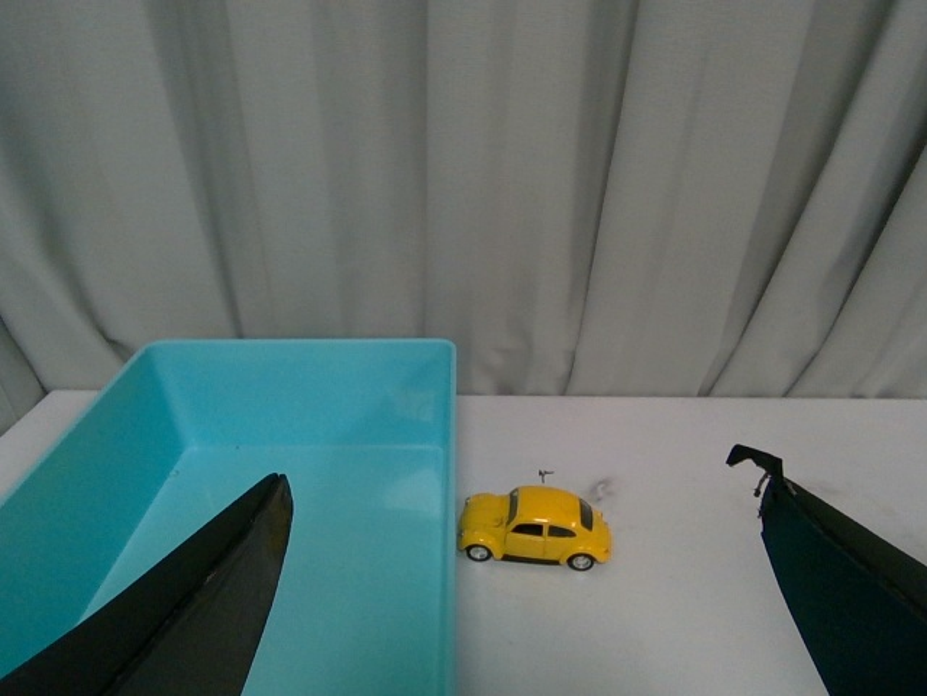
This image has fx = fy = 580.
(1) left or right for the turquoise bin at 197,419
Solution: Left, I think.
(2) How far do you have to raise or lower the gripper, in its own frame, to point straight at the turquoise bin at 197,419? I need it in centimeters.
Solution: Go 22 centimeters down.
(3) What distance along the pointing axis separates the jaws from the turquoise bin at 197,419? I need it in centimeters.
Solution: 31 centimeters forward.
